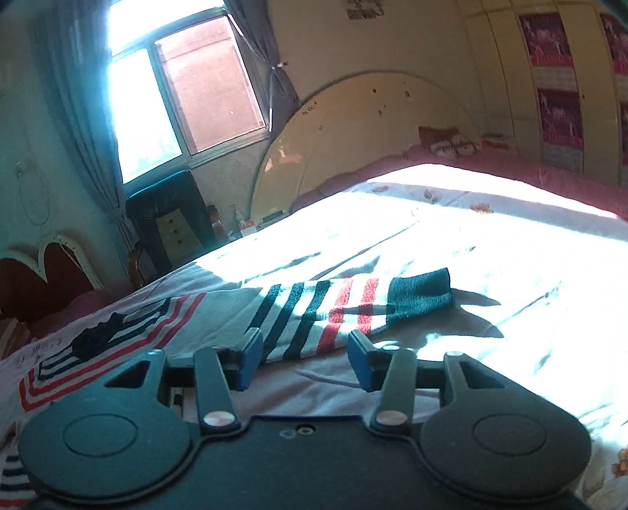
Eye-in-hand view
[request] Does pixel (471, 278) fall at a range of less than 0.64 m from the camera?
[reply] yes
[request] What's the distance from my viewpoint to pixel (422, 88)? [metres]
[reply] approximately 1.712 m
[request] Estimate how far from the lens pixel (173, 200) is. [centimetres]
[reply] approximately 150.7 cm
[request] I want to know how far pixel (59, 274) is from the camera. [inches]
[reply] approximately 55.8 in
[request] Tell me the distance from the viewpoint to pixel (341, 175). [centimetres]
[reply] approximately 178.5 cm
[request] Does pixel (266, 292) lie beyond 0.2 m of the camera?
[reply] yes
